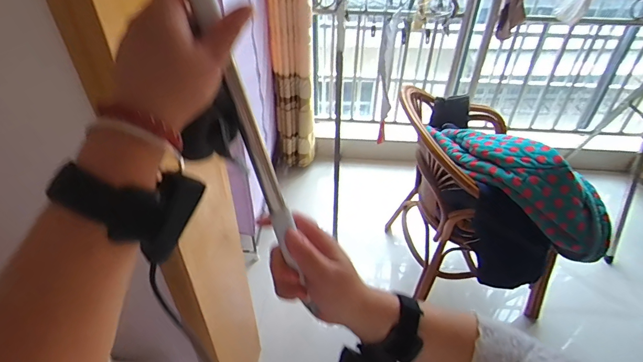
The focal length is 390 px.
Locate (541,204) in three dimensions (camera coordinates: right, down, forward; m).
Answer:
(0.606, 0.066, 1.078)

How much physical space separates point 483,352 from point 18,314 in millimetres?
375

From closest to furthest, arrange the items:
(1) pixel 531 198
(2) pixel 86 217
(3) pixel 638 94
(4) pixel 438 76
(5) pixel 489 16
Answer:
(2) pixel 86 217 < (1) pixel 531 198 < (3) pixel 638 94 < (5) pixel 489 16 < (4) pixel 438 76

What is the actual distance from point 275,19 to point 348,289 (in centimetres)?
180.2

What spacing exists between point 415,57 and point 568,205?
67.73 inches

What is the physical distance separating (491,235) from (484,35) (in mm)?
1667

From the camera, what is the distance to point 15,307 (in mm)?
214

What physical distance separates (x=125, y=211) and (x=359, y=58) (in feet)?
8.108

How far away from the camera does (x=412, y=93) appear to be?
1.626 m

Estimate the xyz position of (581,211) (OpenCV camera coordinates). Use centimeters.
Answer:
(71.5, 8.4, 107.7)

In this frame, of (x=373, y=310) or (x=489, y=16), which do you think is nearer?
(x=373, y=310)

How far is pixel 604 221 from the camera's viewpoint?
105.8 cm

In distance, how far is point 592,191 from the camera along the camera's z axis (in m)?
1.104

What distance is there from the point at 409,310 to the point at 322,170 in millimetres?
2391

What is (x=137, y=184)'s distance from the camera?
0.247 m

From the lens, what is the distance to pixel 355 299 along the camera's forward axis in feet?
1.202

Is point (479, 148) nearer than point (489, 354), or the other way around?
point (489, 354)

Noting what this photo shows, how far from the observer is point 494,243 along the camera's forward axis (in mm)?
1372

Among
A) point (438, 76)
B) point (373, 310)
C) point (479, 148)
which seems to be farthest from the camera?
point (438, 76)

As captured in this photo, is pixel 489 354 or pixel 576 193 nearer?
pixel 489 354

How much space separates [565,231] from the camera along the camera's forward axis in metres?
1.100

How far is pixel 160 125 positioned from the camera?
0.245 meters

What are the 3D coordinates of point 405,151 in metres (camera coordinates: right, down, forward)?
(0.540, -0.190, 2.511)
